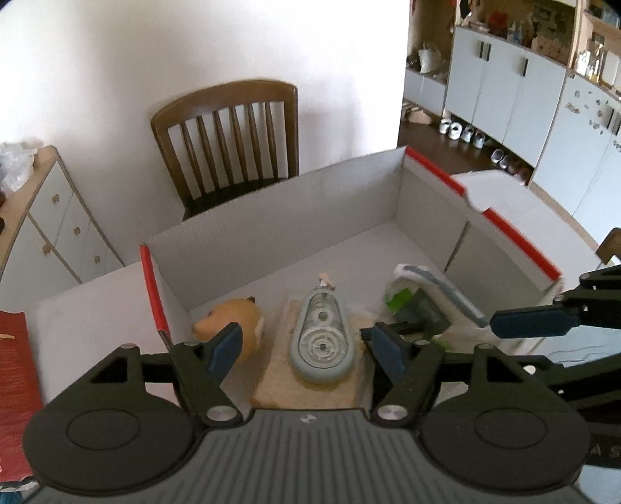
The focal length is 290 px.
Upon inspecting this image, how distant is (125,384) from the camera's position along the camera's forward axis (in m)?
0.064

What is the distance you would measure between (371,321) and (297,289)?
3.46 inches

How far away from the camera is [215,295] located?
0.946 ft

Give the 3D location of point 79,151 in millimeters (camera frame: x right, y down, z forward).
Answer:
(-714, -336, 657)

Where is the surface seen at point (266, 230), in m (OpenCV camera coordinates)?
(-0.037, -0.025, 0.266)

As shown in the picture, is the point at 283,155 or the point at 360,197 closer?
the point at 360,197

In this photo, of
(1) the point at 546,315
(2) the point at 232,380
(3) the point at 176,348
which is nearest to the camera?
(3) the point at 176,348

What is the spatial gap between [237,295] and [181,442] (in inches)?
9.93

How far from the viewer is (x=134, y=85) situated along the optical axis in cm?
61.9

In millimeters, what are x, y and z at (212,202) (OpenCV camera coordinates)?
(-319, -187, 928)

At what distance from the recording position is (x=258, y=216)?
0.817 ft

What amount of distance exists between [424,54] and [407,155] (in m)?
2.663

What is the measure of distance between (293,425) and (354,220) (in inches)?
11.19

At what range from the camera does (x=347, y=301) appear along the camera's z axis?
0.288 m

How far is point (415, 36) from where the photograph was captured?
2.036 meters

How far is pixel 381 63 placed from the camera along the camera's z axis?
87.9 cm

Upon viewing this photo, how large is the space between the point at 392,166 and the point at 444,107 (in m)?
2.424

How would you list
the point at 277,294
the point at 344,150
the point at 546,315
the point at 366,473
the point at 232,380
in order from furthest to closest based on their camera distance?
the point at 344,150 > the point at 277,294 > the point at 232,380 > the point at 546,315 > the point at 366,473

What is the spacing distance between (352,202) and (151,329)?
0.254 metres

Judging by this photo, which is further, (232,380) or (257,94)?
(257,94)

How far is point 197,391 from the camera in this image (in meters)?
0.069

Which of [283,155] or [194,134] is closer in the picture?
[194,134]

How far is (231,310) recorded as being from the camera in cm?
22.1
